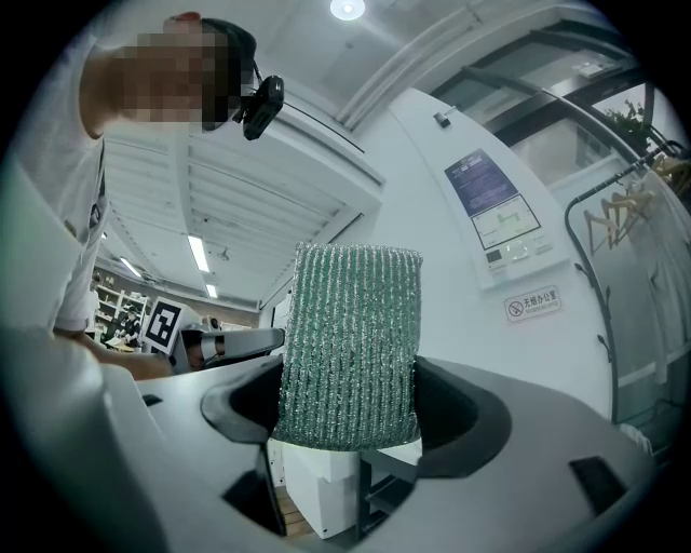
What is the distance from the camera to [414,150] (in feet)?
4.141

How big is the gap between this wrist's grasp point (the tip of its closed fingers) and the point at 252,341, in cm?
12.6

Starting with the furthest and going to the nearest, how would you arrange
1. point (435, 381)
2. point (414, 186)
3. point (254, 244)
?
1. point (254, 244)
2. point (414, 186)
3. point (435, 381)

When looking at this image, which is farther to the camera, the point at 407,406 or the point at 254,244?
the point at 254,244

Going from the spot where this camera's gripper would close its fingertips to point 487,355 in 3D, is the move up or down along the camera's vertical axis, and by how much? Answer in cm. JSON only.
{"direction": "down", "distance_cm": 29.9}

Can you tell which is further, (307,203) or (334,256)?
(307,203)

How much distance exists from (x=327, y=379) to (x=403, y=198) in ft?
4.747

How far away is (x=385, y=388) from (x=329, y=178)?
1.479m

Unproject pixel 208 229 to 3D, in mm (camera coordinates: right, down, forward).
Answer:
(-2080, -710, 1940)

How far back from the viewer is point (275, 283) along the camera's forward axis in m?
3.692

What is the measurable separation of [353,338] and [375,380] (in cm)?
3.1

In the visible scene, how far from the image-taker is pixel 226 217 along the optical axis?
1806mm

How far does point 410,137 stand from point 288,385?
2.091 meters

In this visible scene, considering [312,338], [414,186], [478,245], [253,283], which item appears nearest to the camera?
[312,338]

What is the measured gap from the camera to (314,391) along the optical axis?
89mm

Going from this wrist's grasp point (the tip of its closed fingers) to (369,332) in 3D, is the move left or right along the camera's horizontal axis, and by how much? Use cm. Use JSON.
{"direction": "right", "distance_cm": 2.0}

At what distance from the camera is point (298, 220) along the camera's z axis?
79.45 inches

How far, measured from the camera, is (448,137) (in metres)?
0.943

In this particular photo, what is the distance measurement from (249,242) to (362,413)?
110.00 inches

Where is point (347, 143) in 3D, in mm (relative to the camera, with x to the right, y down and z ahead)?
(-14, -1260, 1278)

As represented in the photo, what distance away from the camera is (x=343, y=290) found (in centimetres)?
10.2

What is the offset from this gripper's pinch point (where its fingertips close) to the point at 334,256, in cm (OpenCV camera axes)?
(-0.3, -6.7, 0.5)

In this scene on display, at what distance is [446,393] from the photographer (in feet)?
0.213

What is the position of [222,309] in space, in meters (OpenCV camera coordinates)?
(-3.910, 1.008, 4.294)

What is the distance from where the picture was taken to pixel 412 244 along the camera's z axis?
107.3 cm

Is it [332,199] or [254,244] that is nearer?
[332,199]

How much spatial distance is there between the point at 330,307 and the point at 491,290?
0.866 metres
